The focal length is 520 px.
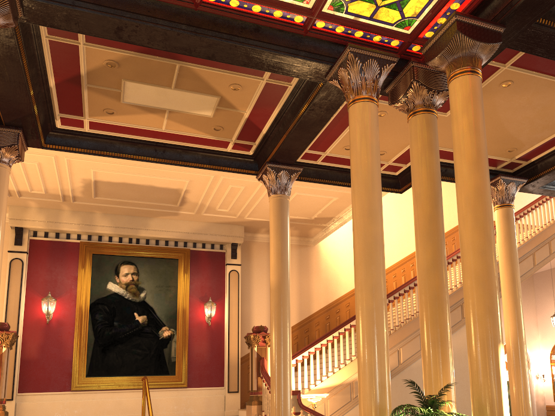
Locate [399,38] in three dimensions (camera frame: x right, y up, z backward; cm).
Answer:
(142, 198, -651)

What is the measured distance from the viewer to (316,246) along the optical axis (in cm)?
1478

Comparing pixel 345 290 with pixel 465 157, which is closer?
pixel 465 157

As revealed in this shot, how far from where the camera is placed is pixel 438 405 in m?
4.55

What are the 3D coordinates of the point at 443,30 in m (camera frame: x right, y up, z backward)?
(1.77, 1.89, -5.91)

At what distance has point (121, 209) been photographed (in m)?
12.4

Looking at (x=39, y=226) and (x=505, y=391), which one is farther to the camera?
(x=39, y=226)

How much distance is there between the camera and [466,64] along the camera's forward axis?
5.79 meters

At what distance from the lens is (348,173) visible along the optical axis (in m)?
10.1

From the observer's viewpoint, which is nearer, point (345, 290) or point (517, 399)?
point (517, 399)

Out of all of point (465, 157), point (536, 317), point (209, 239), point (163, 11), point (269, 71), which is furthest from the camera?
point (536, 317)

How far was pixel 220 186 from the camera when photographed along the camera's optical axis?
440 inches

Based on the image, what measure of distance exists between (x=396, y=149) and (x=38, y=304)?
8466 mm

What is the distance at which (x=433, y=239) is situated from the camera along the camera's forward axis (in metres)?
5.94

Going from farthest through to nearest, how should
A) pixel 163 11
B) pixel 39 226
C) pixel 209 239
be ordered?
1. pixel 209 239
2. pixel 39 226
3. pixel 163 11

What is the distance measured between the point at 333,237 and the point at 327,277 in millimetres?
1196

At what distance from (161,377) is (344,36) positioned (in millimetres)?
8873

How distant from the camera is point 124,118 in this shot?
838cm

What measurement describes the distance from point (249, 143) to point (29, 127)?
128 inches

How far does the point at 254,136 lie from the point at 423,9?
11.7 feet

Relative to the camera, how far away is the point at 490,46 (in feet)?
19.2

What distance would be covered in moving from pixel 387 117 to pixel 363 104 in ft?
7.27

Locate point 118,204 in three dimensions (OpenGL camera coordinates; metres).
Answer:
(-3.54, 0.04, -12.10)
